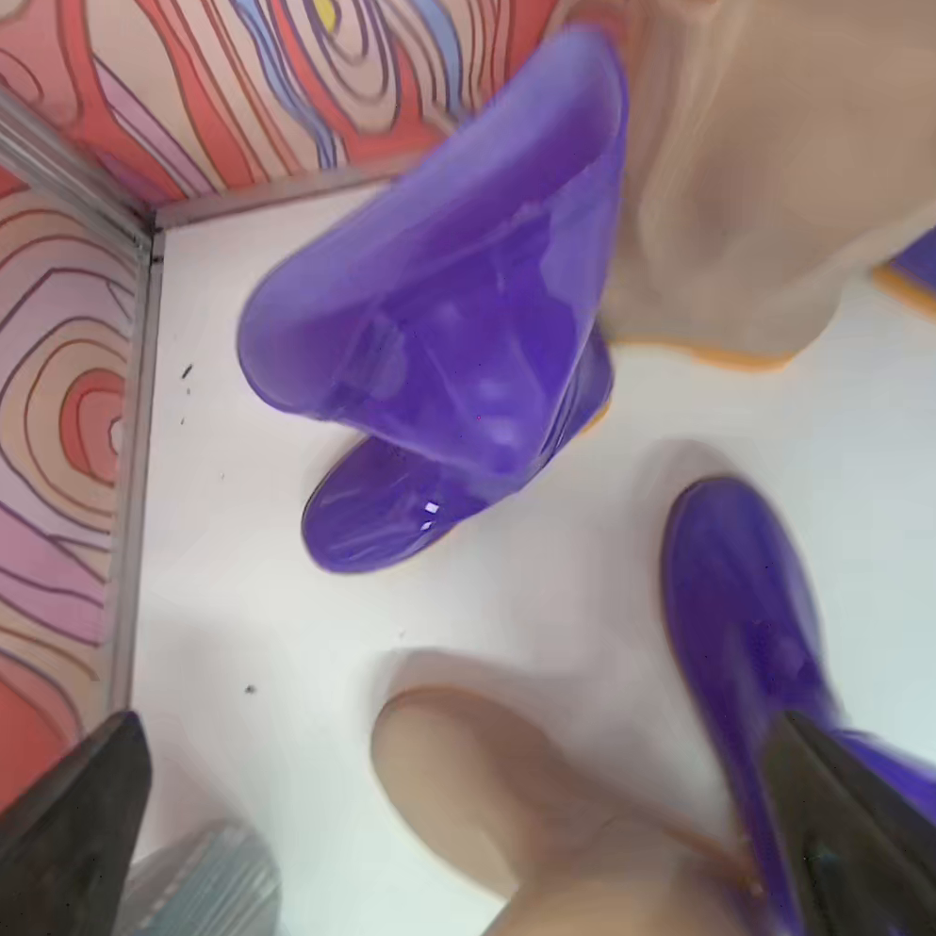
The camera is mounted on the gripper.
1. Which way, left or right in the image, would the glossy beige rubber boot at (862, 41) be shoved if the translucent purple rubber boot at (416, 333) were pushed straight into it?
right
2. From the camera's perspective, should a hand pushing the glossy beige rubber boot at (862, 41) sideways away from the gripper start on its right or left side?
left
